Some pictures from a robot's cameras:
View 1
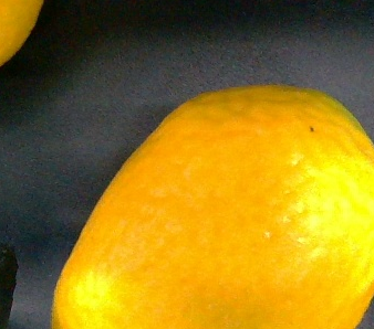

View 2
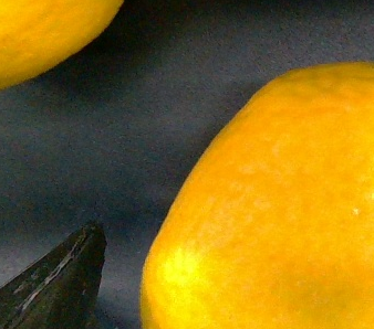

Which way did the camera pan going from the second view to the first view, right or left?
Right

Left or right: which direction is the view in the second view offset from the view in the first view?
Left

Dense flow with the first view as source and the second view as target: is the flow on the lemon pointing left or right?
Right

